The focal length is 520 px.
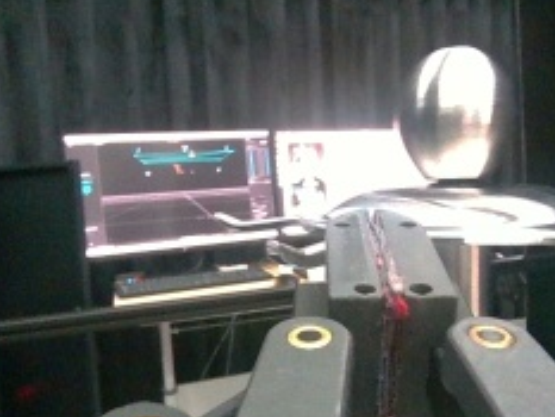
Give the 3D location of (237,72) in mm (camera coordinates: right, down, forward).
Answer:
(-148, -515, 2027)

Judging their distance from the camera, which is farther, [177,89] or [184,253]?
[177,89]

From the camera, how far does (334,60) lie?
214.6cm

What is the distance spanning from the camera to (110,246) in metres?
1.512

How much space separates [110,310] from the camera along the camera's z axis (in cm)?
102.6

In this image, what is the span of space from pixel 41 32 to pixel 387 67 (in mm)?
1310

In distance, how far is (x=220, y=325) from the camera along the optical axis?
1.858m

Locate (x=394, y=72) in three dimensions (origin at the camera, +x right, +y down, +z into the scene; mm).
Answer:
(505, -581, 2221)

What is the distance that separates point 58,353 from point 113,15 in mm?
1171

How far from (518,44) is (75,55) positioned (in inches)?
56.68

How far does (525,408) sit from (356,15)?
2.291 m

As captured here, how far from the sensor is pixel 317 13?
211.9 centimetres

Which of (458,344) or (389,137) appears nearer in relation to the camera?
(458,344)

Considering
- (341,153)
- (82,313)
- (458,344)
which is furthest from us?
(341,153)

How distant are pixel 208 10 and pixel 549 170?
133.0 centimetres

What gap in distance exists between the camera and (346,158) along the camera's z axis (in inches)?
67.57

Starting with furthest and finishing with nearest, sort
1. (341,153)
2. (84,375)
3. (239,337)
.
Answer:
(239,337) → (341,153) → (84,375)

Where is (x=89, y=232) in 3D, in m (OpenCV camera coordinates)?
(-0.523, 0.069, 1.496)

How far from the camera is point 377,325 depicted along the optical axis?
0.082m

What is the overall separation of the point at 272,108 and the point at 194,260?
2.421 ft

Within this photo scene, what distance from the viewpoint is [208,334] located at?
6.092ft

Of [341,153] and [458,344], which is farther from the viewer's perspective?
[341,153]

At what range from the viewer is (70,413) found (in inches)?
62.49
